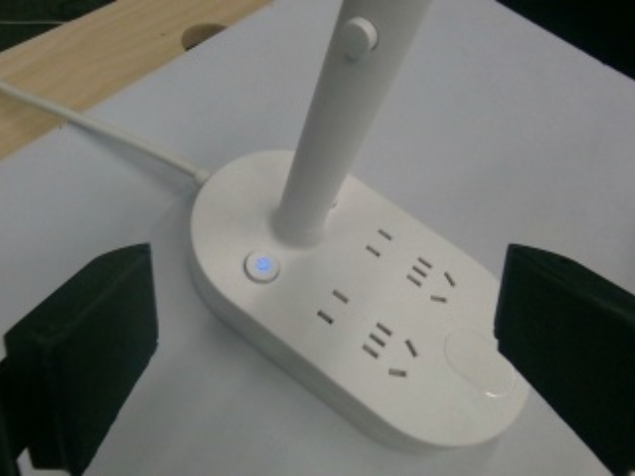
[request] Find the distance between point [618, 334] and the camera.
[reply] Estimated at 7.1 centimeters.
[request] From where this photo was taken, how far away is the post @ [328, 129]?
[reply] Maybe 14.3 centimeters.
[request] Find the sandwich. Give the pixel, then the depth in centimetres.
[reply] I don't see the sandwich anywhere in the frame.
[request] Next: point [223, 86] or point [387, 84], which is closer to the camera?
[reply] The nearer one is point [387, 84].
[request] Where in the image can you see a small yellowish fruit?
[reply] I can't spot any small yellowish fruit.
